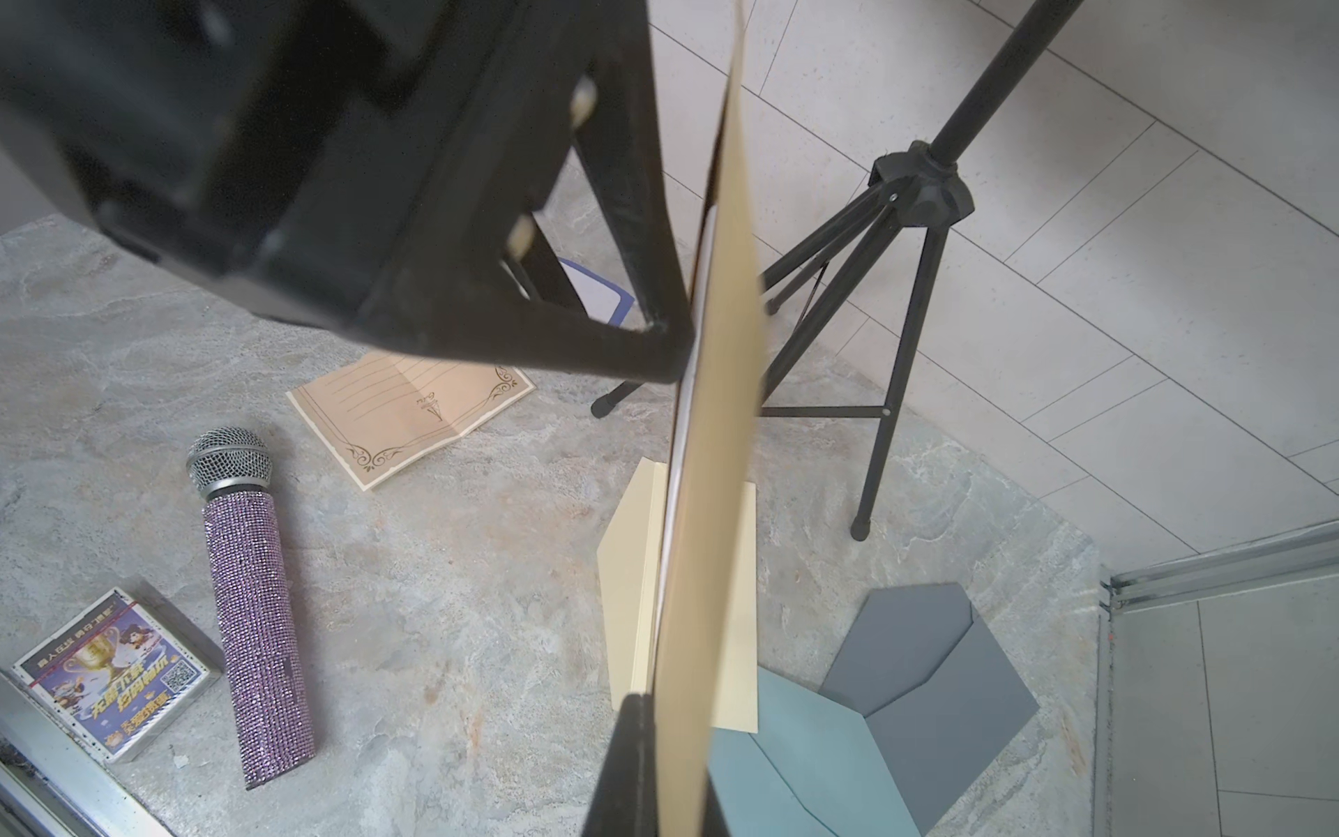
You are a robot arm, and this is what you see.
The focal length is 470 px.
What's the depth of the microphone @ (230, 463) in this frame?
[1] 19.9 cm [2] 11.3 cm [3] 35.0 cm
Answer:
[3]
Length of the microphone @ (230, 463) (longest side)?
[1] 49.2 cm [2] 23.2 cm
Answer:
[2]
